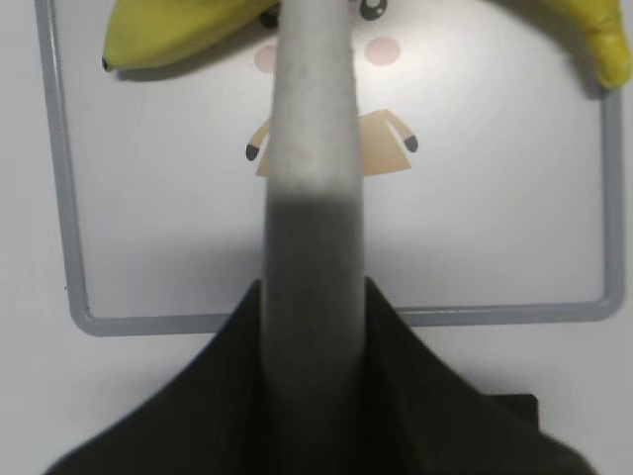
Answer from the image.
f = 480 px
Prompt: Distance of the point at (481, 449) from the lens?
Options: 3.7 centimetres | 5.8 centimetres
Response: 5.8 centimetres

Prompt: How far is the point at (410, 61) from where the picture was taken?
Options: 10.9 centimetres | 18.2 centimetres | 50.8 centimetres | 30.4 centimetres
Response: 18.2 centimetres

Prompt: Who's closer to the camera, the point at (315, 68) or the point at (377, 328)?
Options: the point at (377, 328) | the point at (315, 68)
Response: the point at (315, 68)

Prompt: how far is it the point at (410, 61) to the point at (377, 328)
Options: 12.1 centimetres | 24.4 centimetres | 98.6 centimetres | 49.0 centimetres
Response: 12.1 centimetres

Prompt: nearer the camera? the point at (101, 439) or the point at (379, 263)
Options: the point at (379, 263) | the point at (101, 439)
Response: the point at (101, 439)

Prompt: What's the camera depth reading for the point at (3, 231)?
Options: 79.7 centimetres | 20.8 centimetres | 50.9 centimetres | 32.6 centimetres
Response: 20.8 centimetres

